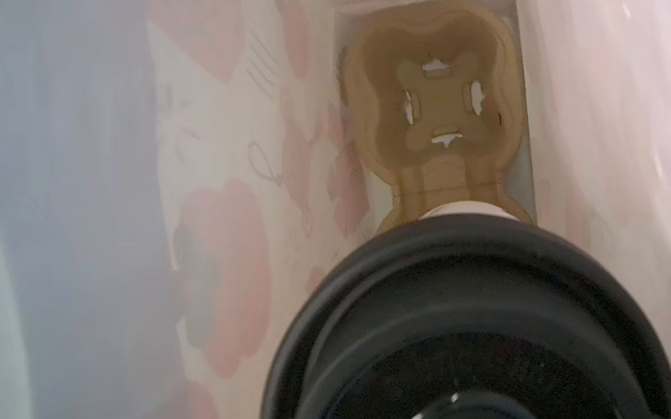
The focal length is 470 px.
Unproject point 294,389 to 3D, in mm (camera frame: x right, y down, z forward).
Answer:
(-7, 33, 99)

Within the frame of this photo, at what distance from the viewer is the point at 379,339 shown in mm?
80

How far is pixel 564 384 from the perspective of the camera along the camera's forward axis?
73 mm

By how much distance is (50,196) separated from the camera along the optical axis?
0.319 feet

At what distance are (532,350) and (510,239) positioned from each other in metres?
0.020

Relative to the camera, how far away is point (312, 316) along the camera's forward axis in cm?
9.7

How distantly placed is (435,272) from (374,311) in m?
0.013

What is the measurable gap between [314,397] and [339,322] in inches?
0.55

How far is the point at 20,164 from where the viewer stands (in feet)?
0.304

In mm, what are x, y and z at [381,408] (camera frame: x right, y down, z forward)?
(9, 32, 82)

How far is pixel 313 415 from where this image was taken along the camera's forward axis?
0.084m

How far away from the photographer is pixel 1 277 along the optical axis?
0.089 m

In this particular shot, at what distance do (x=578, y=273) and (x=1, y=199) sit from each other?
9.8 centimetres

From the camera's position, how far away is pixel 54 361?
96 mm

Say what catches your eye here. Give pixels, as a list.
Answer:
- brown pulp cup holder (435, 108)
